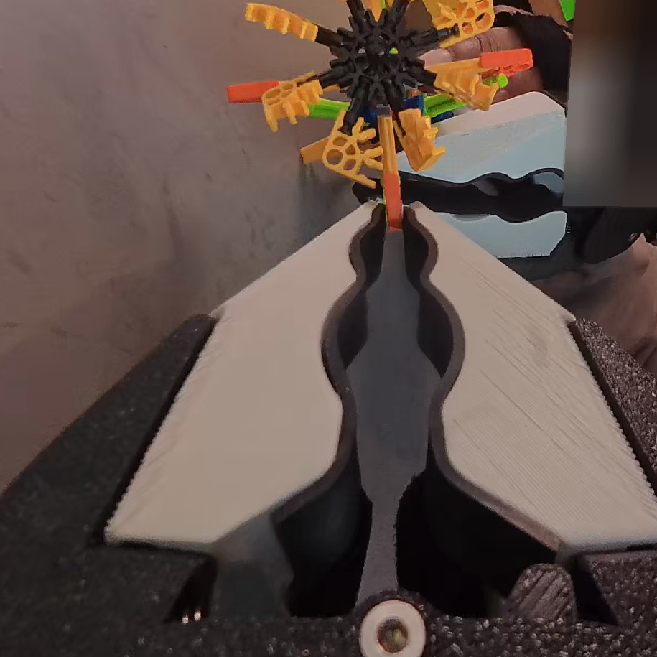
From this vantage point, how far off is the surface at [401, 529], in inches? Approximately 8.4 in
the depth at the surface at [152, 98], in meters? Approximately 0.167 m
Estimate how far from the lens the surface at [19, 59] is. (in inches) Approximately 5.3 in
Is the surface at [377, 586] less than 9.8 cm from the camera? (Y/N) N
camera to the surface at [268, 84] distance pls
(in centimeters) Approximately 14.4 cm
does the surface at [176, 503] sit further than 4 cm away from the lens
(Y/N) Y
